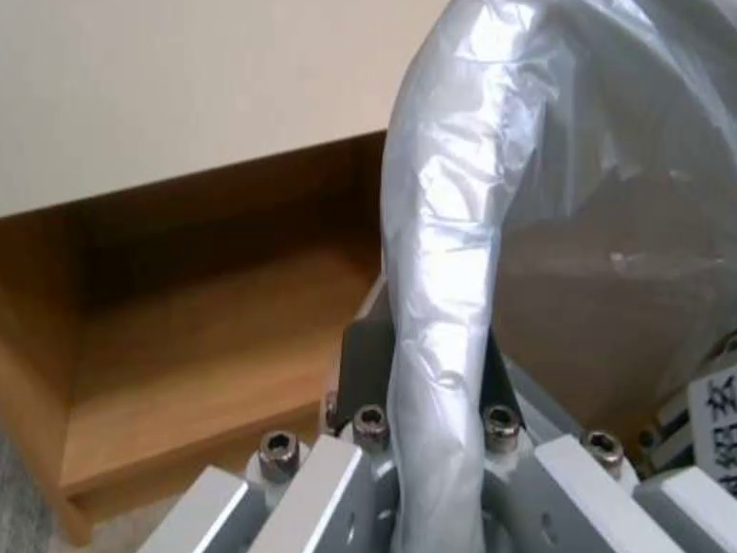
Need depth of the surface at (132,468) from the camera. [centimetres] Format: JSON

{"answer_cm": 43.6}

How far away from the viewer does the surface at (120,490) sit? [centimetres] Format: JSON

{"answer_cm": 45.6}

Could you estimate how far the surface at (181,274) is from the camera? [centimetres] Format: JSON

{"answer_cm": 60.7}

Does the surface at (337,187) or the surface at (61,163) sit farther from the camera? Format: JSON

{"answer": "surface at (337,187)"}

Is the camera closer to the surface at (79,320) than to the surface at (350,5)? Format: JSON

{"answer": false}

